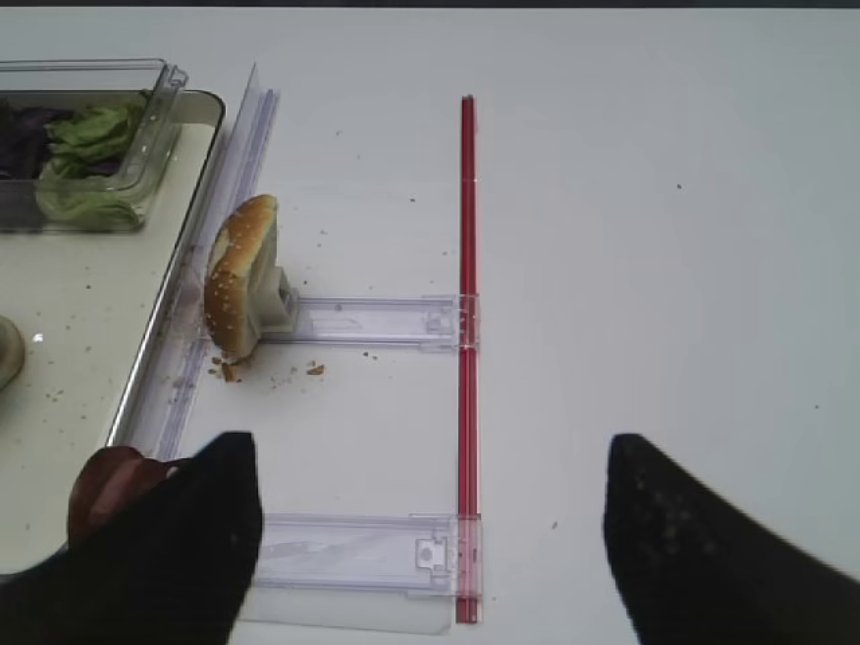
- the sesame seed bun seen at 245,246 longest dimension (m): 0.086
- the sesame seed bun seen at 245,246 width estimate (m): 0.027
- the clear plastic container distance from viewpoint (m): 0.477
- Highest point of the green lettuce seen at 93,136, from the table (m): 0.030
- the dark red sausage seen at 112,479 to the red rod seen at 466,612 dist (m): 0.172
